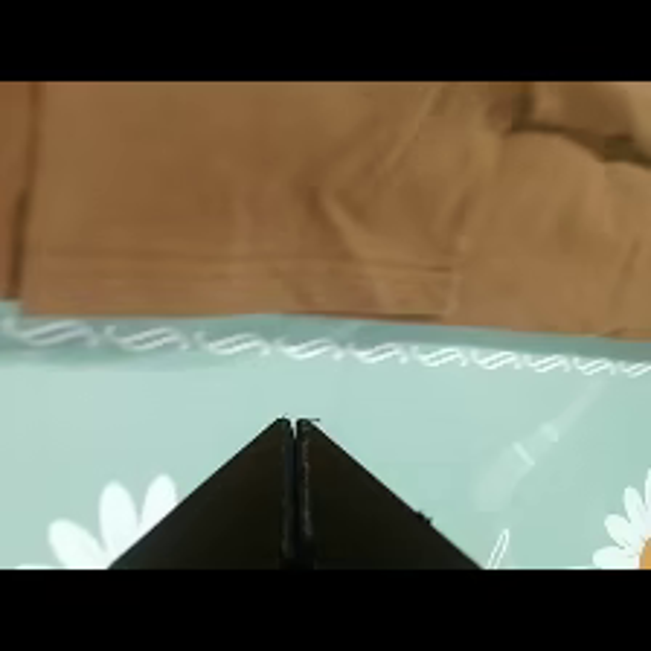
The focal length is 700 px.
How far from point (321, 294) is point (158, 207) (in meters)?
0.08

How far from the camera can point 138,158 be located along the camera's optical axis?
0.26 metres

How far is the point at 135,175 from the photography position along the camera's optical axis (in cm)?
25.5

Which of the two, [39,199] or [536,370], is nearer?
[39,199]

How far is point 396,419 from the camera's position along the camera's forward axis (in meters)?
0.33

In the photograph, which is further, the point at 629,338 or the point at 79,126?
the point at 629,338

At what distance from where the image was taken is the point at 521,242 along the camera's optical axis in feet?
1.11

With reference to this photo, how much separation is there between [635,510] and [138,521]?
295 millimetres

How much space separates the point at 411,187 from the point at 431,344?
7.3 centimetres

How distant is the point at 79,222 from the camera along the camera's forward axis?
0.816 ft

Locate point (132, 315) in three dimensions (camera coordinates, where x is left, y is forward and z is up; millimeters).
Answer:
(64, 263, 8)

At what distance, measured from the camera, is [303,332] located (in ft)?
0.97

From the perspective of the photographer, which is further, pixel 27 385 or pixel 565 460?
pixel 565 460

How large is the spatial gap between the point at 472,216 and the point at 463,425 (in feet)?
0.33

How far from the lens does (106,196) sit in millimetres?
252

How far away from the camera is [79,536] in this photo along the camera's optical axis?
26.6 centimetres

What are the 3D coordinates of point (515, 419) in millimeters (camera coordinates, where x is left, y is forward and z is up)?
(-109, 358, -43)

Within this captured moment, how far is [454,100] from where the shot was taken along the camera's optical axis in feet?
1.02

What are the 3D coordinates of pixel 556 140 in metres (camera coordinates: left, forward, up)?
(-0.125, 0.343, 0.097)

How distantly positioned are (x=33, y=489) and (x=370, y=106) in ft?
0.67

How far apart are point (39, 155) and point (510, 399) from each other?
0.25 meters
